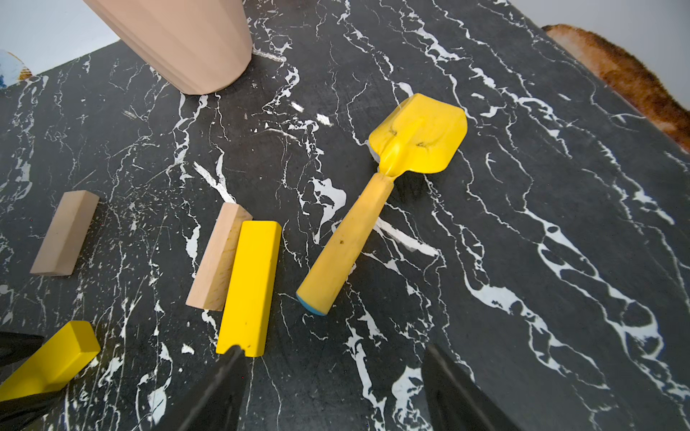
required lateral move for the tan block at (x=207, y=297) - Left.
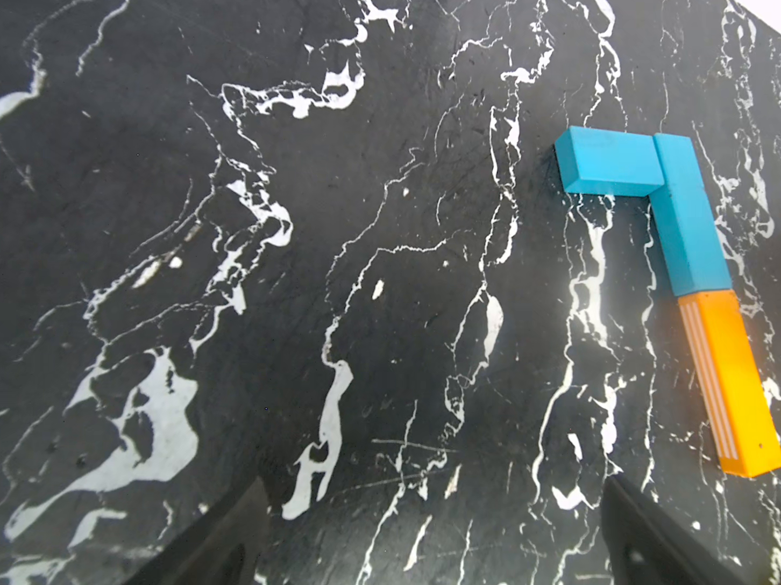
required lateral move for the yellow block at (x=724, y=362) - Right.
